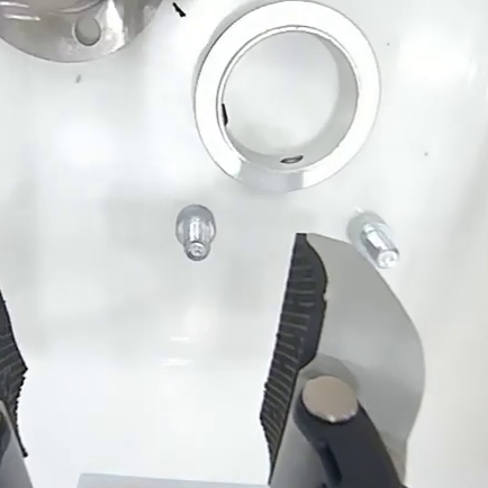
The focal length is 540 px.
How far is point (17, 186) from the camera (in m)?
0.17
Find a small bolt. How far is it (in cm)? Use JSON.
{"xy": [196, 228], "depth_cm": 17.0}
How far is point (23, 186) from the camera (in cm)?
16.8
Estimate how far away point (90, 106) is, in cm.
15.6
